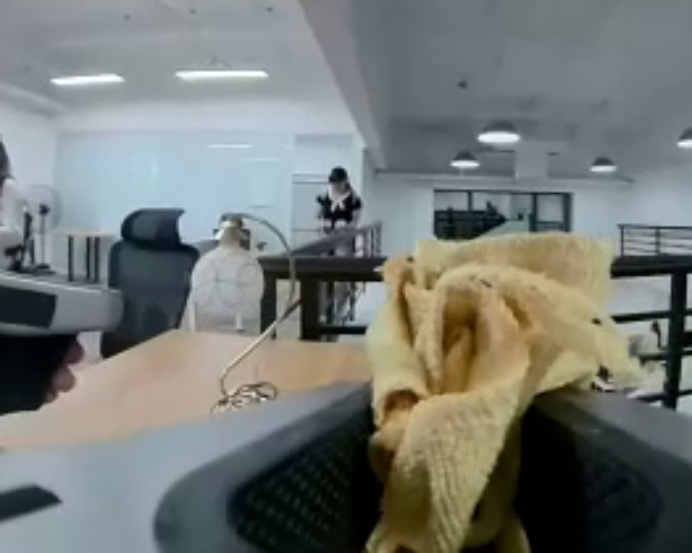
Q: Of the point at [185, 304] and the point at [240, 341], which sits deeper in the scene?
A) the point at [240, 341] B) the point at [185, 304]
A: B
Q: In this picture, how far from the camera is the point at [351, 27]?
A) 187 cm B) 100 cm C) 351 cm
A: A
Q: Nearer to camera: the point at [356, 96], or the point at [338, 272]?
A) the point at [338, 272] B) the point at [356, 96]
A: A
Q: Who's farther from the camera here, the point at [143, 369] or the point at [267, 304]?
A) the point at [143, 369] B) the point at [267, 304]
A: B
